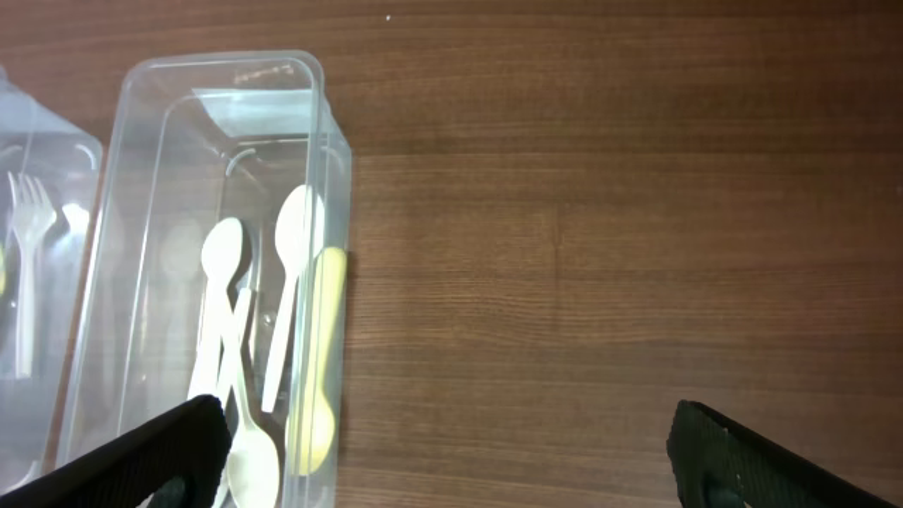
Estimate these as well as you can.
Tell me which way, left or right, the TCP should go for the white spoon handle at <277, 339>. left
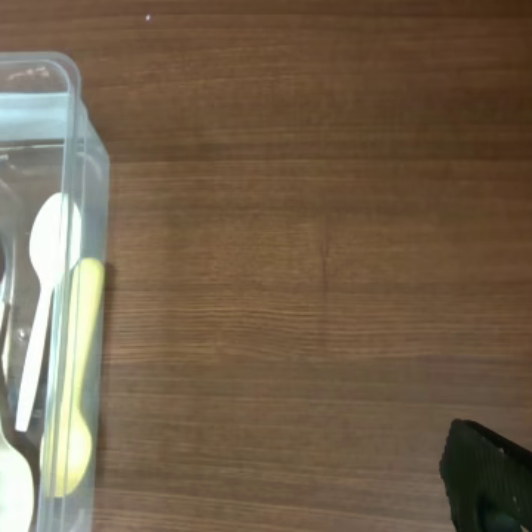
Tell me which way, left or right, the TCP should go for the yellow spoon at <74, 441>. left
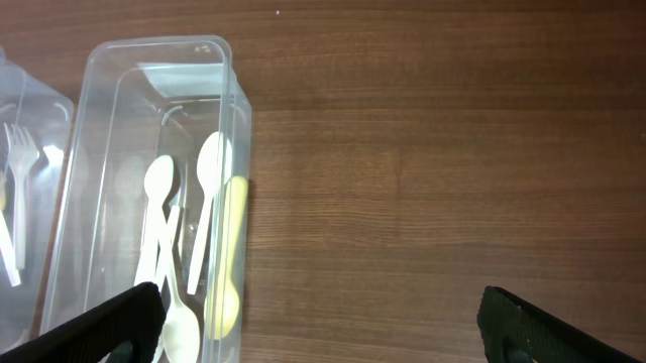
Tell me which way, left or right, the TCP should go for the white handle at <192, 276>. left
